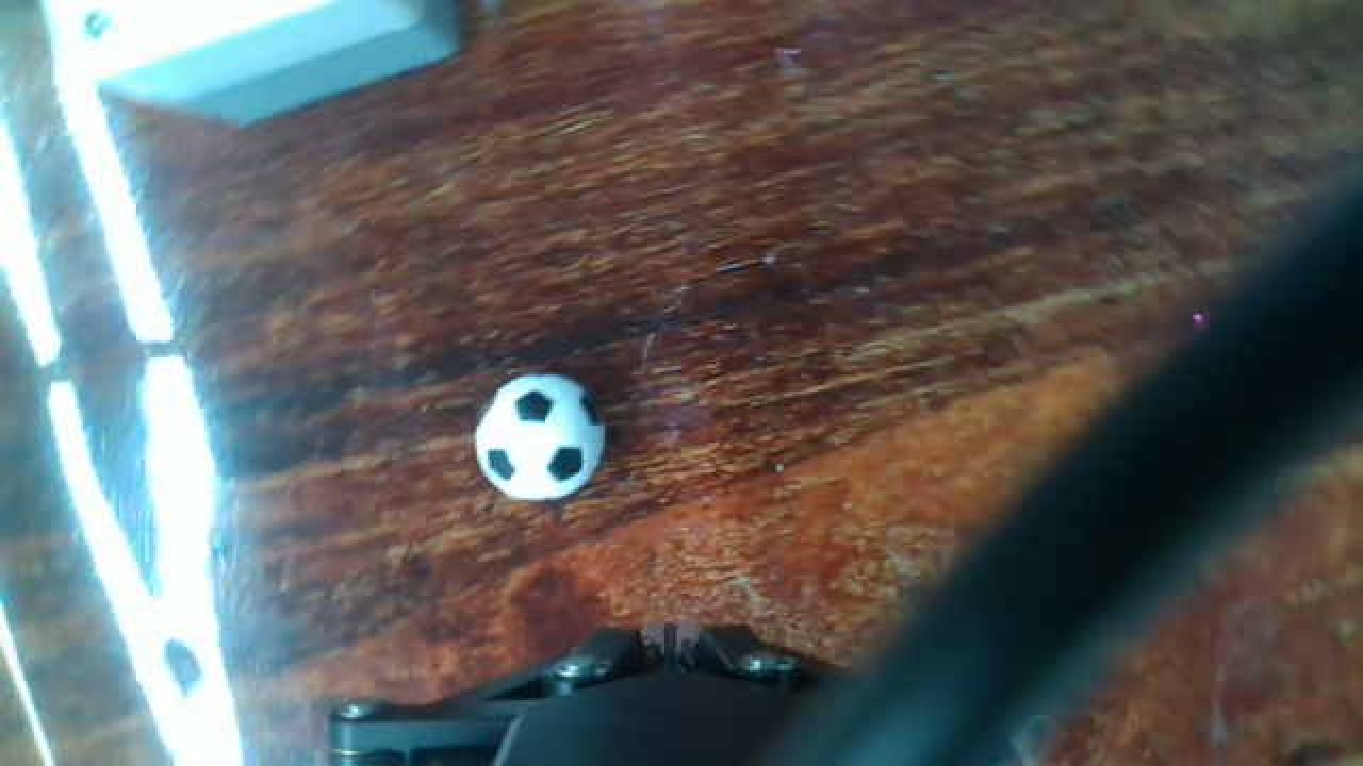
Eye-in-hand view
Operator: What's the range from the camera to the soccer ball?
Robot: about 25.9 cm
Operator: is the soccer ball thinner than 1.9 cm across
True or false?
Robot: false
